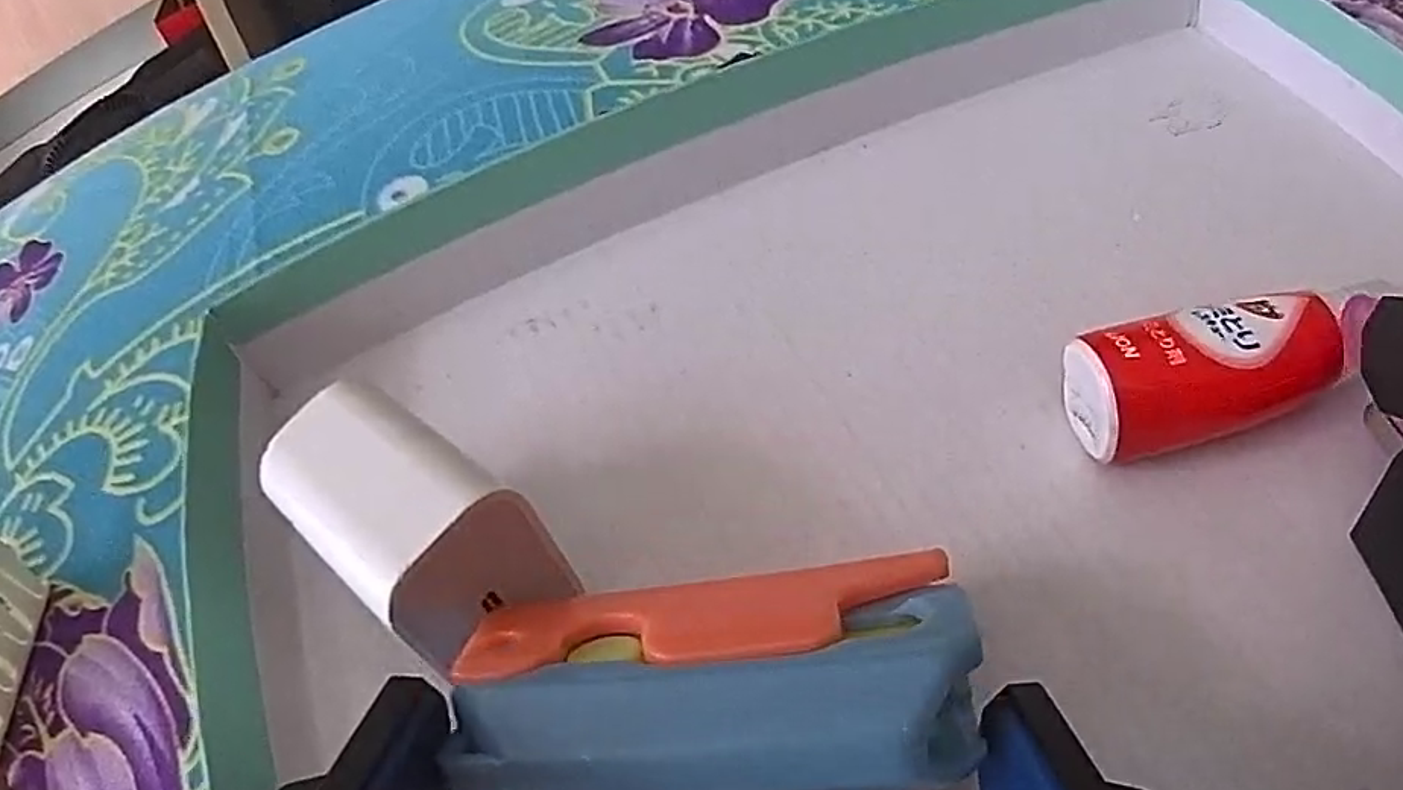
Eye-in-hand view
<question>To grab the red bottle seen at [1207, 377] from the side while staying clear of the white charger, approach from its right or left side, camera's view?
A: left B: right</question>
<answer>B</answer>
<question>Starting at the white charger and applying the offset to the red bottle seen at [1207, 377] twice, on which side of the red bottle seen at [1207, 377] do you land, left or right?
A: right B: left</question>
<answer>A</answer>
